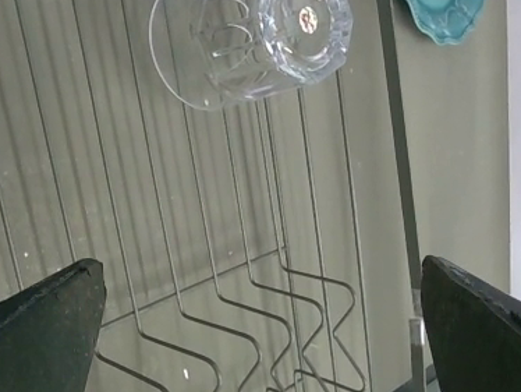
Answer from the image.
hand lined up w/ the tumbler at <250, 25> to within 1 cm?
No.
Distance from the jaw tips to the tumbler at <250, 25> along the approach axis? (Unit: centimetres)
Approx. 15.3 cm.
